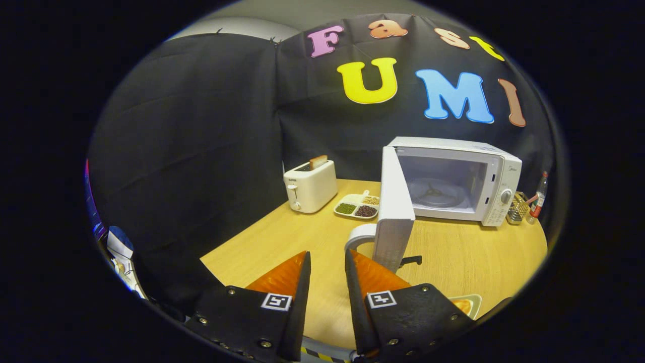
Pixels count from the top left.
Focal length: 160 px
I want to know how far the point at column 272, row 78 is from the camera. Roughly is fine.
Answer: 30 inches
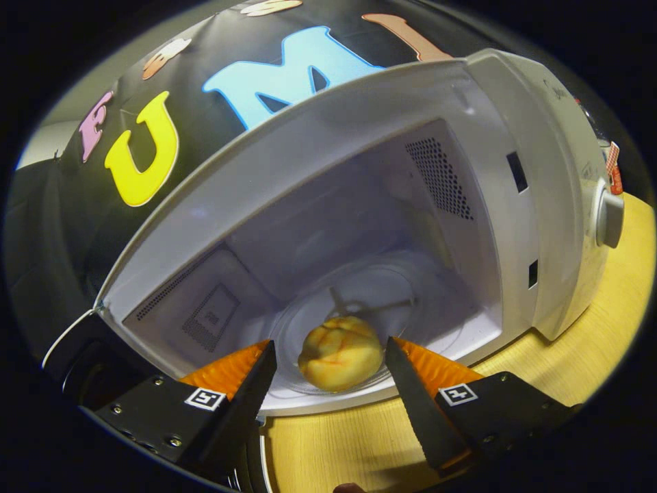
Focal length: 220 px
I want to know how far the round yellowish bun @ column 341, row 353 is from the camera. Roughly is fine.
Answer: 5 inches
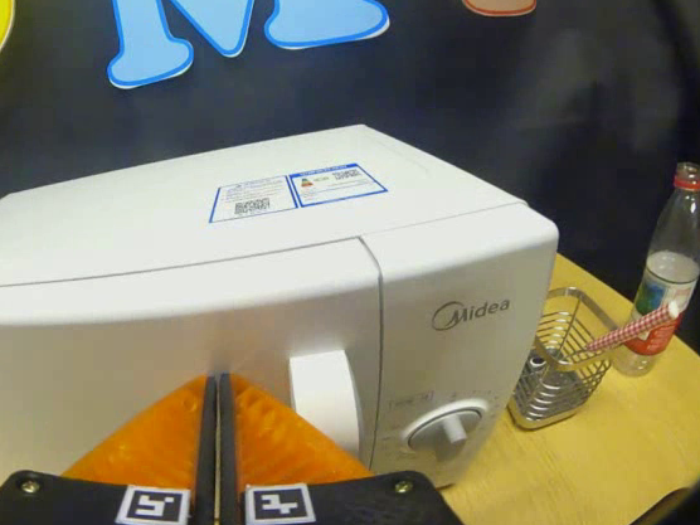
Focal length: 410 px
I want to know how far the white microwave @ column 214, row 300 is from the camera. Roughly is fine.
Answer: 5 inches
